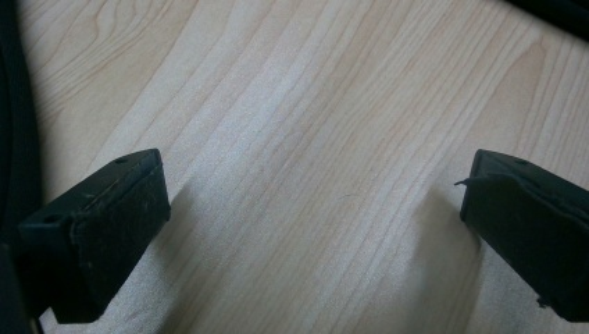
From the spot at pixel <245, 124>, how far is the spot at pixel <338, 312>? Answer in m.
About 0.068 metres
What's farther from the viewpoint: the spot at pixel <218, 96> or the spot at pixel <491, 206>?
The spot at pixel <218, 96>
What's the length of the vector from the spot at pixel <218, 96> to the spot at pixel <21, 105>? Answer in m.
About 0.068 metres
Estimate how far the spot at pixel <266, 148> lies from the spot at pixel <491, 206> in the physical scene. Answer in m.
About 0.068 metres
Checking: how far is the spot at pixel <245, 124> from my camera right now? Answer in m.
About 0.108 metres
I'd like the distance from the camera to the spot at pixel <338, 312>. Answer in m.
About 0.086 metres
